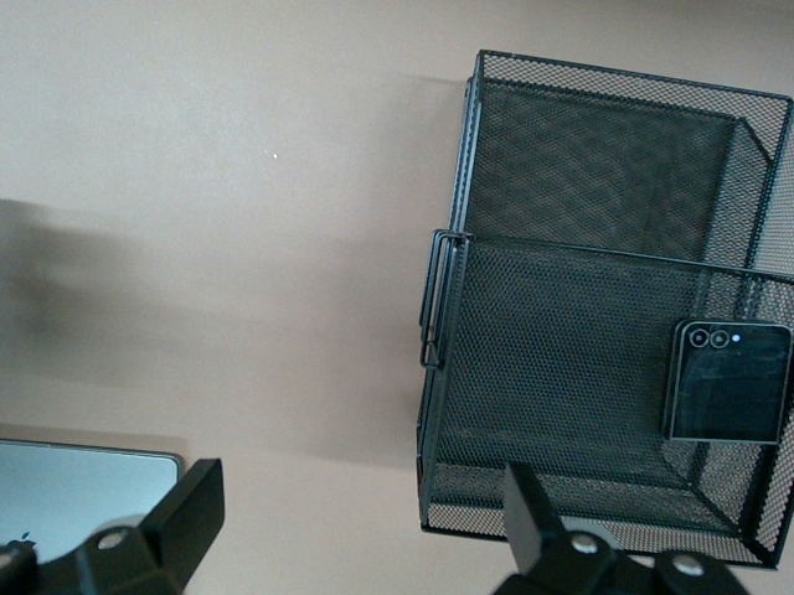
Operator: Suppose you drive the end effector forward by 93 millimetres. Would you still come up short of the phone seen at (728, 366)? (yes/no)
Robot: yes
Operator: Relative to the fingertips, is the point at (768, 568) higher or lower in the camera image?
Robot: lower
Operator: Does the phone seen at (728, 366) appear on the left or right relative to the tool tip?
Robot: right
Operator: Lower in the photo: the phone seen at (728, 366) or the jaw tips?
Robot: the jaw tips
